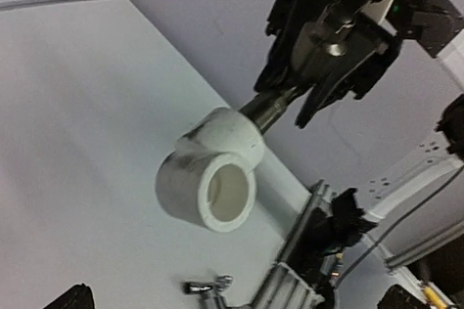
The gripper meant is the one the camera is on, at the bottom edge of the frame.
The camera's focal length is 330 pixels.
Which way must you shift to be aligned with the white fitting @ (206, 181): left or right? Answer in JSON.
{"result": "left"}
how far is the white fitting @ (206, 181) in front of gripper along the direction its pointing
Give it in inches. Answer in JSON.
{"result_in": 1.8}
